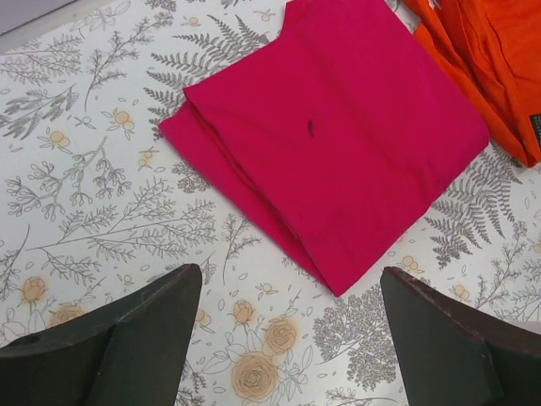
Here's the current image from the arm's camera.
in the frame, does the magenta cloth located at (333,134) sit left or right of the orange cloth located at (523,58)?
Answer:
Left
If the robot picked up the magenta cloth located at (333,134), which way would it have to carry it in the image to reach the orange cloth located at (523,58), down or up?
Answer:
Up
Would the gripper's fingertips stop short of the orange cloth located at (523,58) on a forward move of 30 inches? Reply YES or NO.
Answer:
NO
